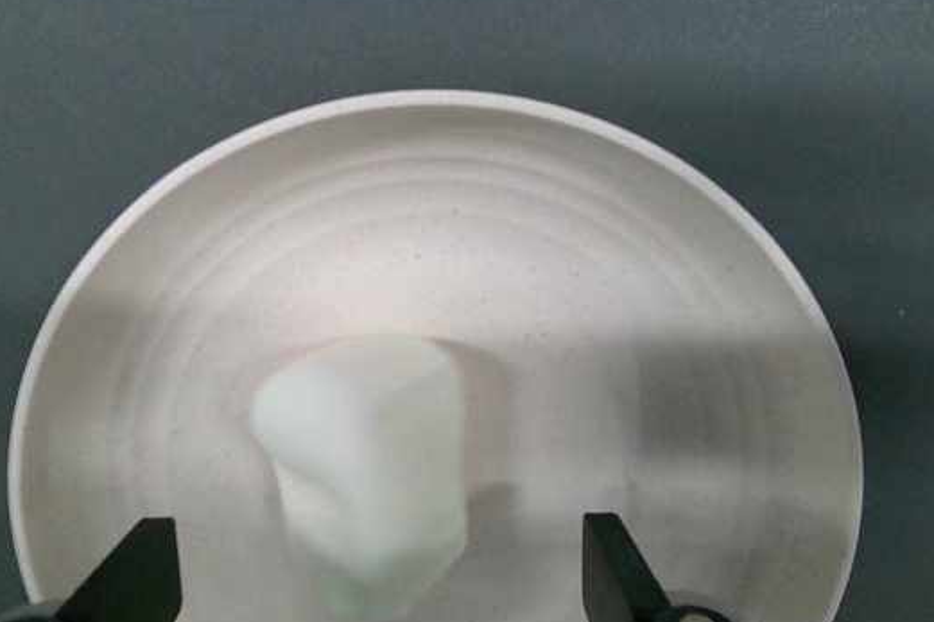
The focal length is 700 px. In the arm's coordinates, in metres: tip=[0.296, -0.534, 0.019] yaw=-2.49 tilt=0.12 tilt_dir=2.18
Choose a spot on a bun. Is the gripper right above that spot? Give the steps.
Bun: pixel (366, 481)
Spot straight below the gripper: (388, 514)
Error right in the image ≈ -0.005 m
Error up in the image ≈ 0.010 m
Image right, in the arm's axes = (cos(yaw), sin(yaw)) = (cos(-2.49), sin(-2.49)) = (-0.795, -0.606)
Image up, in the arm's axes = (-sin(yaw), cos(yaw)) = (0.606, -0.795)
Move = error right × image right + error up × image up = -0.005 × (-0.795, -0.606) + 0.010 × (0.606, -0.795) = (0.010, -0.005) m
Target = tip + move = (0.296, -0.534) + (0.010, -0.005) = (0.306, -0.539) m
Distance to move = √(0.010² + (-0.005)²) = 0.011 m
Lined up (within 0.02 m)? 0.011 < 0.02, so yes
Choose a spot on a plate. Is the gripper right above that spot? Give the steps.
Plate: pixel (169, 309)
Spot straight below the gripper: (388, 514)
Error right in the image ≈ -0.051 m
Error up in the image ≈ 0.059 m
Image right, in the arm's axes = (cos(yaw), sin(yaw)) = (cos(-2.49), sin(-2.49)) = (-0.795, -0.606)
Image up, in the arm's axes = (-sin(yaw), cos(yaw)) = (0.606, -0.795)
Move = error right × image right + error up × image up = -0.051 × (-0.795, -0.606) + 0.059 × (0.606, -0.795) = (0.076, -0.016) m
Target = tip + move = (0.296, -0.534) + (0.076, -0.016) = (0.372, -0.550) m
Distance to move = √(0.076² + (-0.016)²) = 0.078 m
Lined up (within 0.02 m)? 0.078 ≥ 0.02, so no
